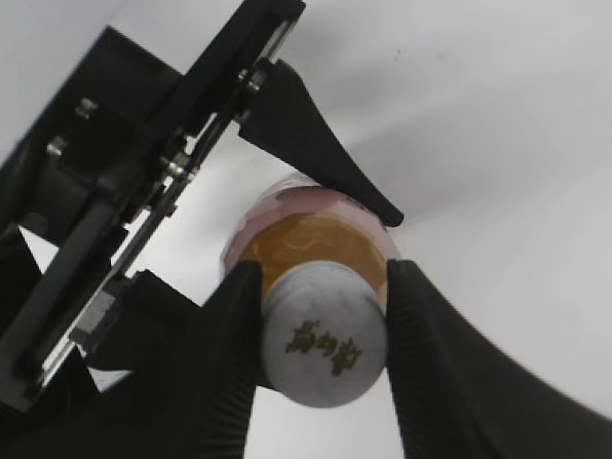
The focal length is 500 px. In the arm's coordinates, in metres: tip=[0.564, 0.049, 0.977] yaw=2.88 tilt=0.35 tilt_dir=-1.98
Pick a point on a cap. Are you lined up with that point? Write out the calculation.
Cap: pixel (326, 333)
Spot straight below the gripper: (326, 299)
Error right in the image ≈ -0.001 m
Error up in the image ≈ -0.003 m
Image right, in the arm's axes = (cos(yaw), sin(yaw)) = (cos(2.88), sin(2.88)) = (-0.966, 0.259)
Image up, in the arm's axes = (-sin(yaw), cos(yaw)) = (-0.259, -0.966)
Move = error right · image right + error up · image up = -0.001 · (-0.966, 0.259) + (-0.003) · (-0.259, -0.966) = (0.002, 0.003) m
Goal = tip + move = (0.564, 0.049) + (0.002, 0.003) = (0.566, 0.052) m
Distance to move = √(0.002² + 0.003²) = 0.004 m
Lined up (within 0.02 m)? 0.004 < 0.02, so yes
